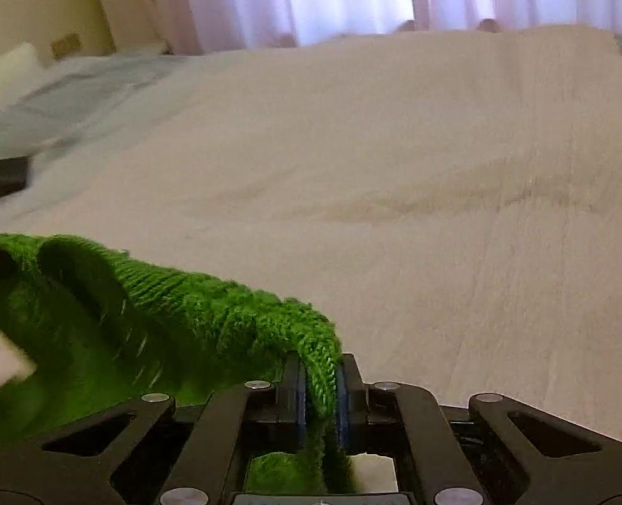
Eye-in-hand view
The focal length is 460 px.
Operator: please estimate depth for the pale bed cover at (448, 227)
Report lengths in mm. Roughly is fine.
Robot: About 416 millimetres
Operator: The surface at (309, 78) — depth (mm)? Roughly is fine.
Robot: About 800 millimetres
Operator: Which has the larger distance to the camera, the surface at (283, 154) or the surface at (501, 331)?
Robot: The surface at (283, 154)
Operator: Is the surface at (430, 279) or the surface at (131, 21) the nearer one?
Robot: The surface at (430, 279)
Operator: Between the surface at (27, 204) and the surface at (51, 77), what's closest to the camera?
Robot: The surface at (27, 204)
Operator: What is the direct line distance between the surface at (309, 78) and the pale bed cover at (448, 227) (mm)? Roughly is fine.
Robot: About 495 millimetres
